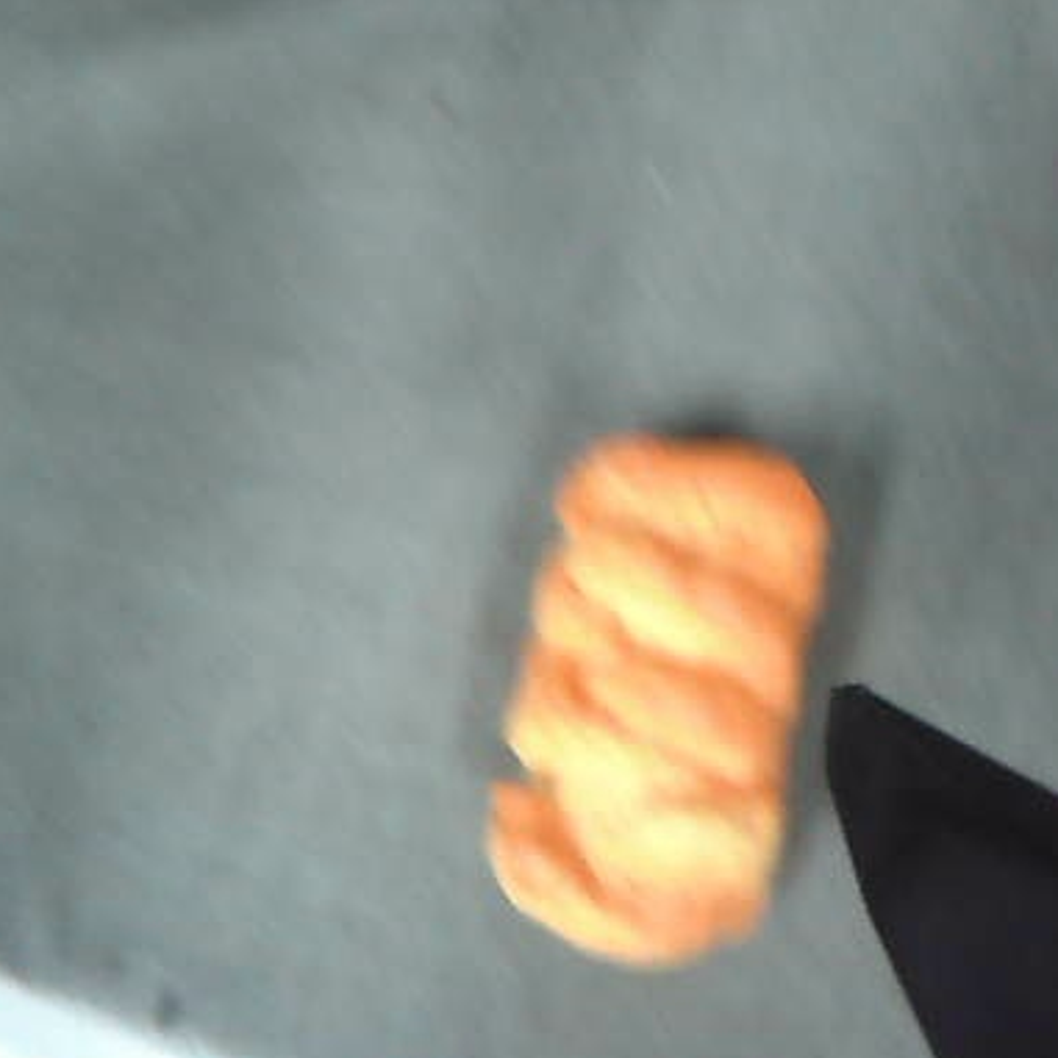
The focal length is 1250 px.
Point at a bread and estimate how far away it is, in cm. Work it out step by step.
Location: (662, 698)
Opposite edges: (614, 960), (699, 440)
Size in pixels = sqrt((699 - 614)^2 + (960 - 440)^2) = 527 px
Physical size ≈ 11.1 cm
Depth = focal length * physical size / size in pixels = 1250 * 11.1 / 527 = 26.3 cm
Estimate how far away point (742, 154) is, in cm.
30.8
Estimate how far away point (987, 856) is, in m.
0.09
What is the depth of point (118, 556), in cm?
34.7
